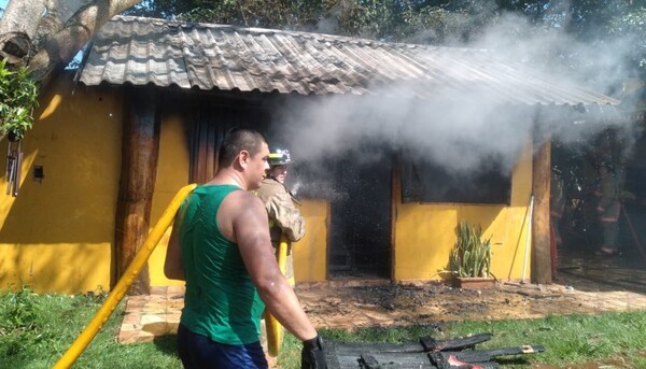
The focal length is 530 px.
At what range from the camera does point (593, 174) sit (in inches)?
516

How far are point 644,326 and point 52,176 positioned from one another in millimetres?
7353

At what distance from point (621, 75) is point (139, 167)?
10.8m

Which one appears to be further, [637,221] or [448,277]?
[637,221]

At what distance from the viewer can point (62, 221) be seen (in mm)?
6637

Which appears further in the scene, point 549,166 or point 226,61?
point 549,166

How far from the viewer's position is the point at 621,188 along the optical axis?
1254 cm

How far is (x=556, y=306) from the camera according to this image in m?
7.05

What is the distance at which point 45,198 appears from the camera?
6.59 meters

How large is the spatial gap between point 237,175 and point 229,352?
2.74 ft

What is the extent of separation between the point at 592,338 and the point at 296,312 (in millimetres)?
4772

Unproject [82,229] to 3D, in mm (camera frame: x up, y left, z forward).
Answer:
(-575, 3061, 6699)

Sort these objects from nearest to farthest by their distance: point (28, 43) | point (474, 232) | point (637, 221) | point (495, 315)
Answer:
point (28, 43) → point (495, 315) → point (474, 232) → point (637, 221)

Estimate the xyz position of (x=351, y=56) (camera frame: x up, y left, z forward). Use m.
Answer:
(2.11, -0.47, 8.66)

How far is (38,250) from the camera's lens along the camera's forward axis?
6.57 m

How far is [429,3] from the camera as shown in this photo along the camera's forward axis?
1661 cm

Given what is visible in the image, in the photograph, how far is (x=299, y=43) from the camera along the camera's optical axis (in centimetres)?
908

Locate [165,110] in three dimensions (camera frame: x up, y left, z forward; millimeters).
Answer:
(972, 2063, 6887)

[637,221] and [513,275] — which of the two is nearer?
[513,275]

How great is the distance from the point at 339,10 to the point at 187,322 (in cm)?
1271

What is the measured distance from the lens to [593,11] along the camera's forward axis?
1298 cm

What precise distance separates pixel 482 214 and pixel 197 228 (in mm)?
6717

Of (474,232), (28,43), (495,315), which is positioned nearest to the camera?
(28,43)
